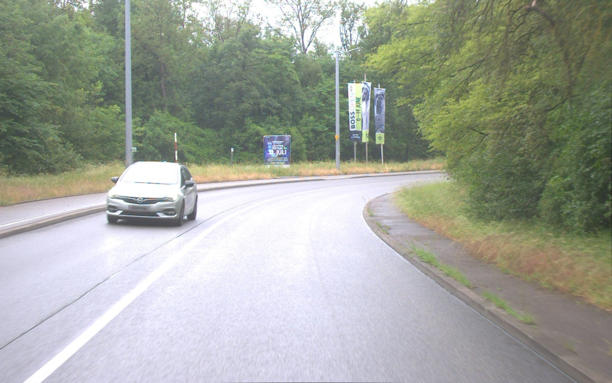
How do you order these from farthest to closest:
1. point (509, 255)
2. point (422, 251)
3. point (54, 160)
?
point (54, 160), point (422, 251), point (509, 255)

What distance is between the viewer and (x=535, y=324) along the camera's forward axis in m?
10.4

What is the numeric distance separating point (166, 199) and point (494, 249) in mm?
10163

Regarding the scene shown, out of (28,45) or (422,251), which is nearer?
(422,251)

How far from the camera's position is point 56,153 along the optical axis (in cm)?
4780

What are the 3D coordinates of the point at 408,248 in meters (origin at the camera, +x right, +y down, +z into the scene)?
(1.99, 1.14, 20.76)

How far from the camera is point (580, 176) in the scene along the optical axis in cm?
2122

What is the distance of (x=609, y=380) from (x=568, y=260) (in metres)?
6.19

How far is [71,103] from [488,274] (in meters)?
38.4

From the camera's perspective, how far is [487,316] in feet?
39.1

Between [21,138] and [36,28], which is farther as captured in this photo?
[36,28]

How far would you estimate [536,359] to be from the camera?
915cm

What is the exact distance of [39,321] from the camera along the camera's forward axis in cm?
1060

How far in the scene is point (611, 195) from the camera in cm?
2045

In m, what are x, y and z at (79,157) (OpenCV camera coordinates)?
(-10.02, -1.34, 48.85)

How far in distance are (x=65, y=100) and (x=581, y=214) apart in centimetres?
3504

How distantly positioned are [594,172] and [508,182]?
24.5 feet

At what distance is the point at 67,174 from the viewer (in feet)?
145

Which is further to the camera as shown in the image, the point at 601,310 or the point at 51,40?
the point at 51,40

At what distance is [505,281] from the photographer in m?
14.5

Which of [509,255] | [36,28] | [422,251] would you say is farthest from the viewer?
[36,28]

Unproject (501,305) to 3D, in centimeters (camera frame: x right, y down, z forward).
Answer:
(216, 127, 1194)

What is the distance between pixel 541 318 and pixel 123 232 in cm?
1337
